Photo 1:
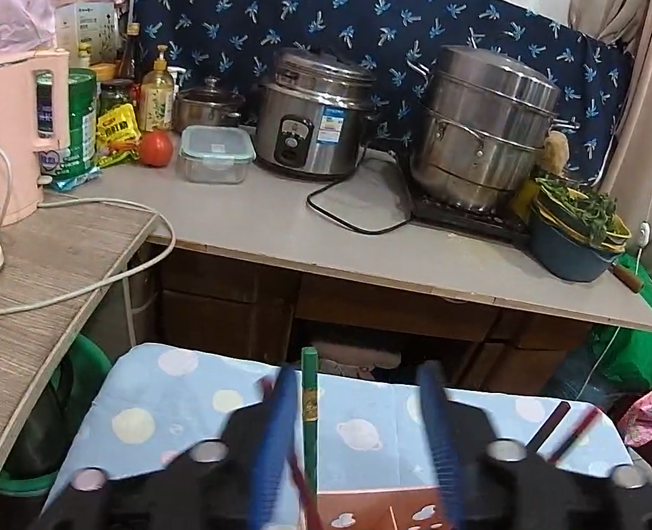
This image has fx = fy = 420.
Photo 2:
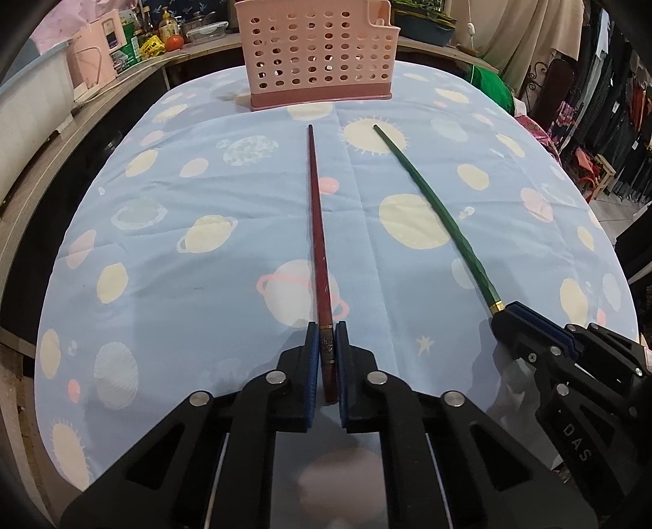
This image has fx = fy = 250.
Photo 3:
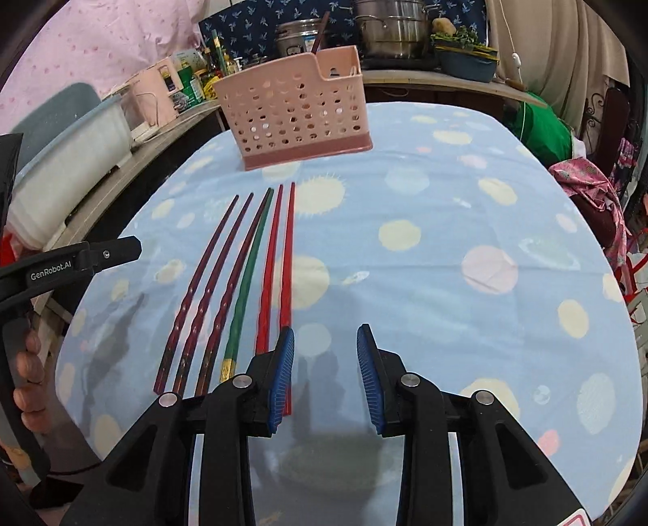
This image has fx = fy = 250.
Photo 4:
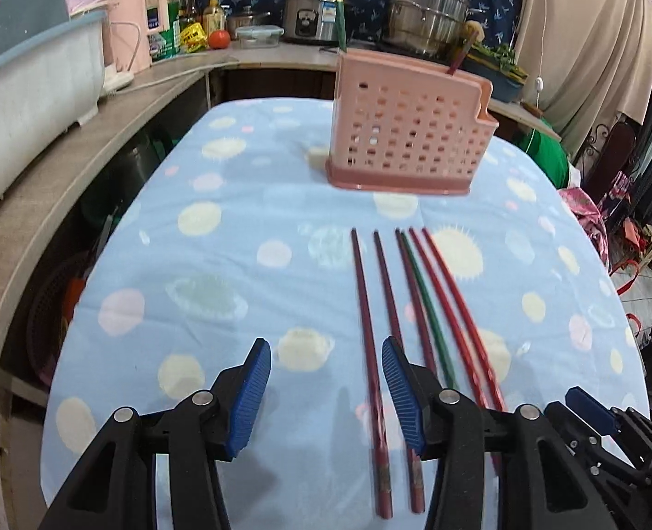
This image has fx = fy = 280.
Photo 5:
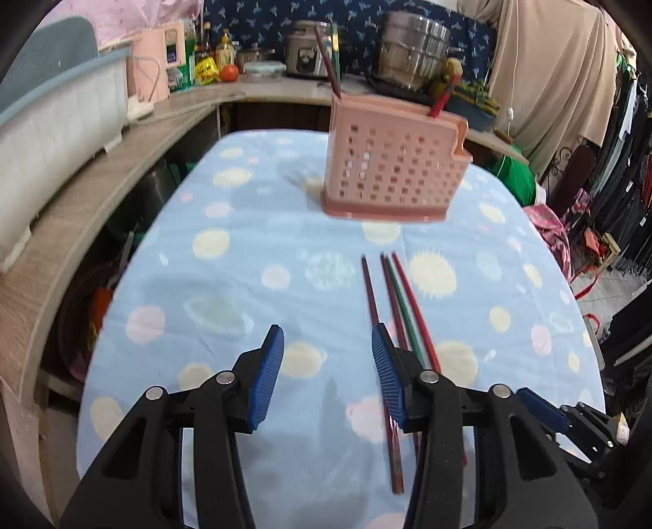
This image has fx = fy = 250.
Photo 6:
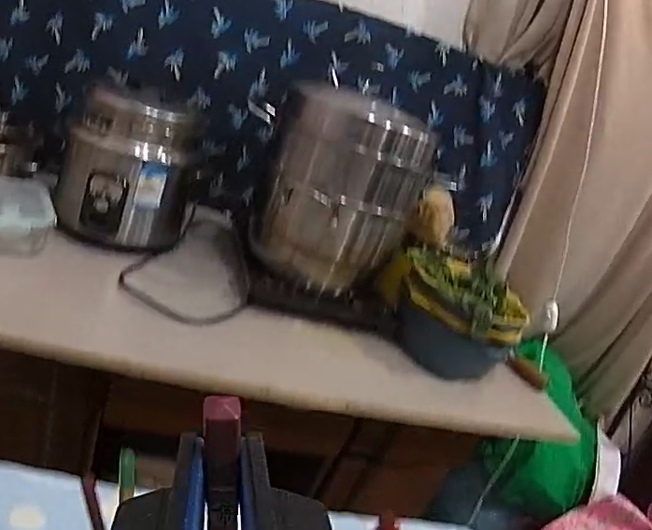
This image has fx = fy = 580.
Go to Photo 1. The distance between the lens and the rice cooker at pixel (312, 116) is 80cm.
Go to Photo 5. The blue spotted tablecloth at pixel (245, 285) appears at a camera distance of 24cm.
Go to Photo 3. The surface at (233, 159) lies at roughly 38cm from the camera.
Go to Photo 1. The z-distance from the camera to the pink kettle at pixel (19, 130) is 45cm.
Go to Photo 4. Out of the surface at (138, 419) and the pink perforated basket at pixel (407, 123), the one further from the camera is the pink perforated basket at pixel (407, 123).
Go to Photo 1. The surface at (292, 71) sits 78cm from the camera.
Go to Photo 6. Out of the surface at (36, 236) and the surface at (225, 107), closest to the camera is the surface at (36, 236).
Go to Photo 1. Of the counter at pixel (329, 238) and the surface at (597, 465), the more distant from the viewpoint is the counter at pixel (329, 238).
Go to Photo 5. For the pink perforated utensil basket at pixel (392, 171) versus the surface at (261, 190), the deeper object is the surface at (261, 190).
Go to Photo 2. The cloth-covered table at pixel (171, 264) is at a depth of 15cm.
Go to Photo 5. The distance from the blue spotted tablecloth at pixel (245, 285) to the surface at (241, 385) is 17cm.
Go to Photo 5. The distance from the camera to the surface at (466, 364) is 20cm.
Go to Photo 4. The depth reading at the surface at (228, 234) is 25cm.
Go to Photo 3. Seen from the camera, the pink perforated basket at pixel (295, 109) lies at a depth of 26cm.
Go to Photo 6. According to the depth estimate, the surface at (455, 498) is 117cm from the camera.
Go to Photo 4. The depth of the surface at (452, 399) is 7cm.
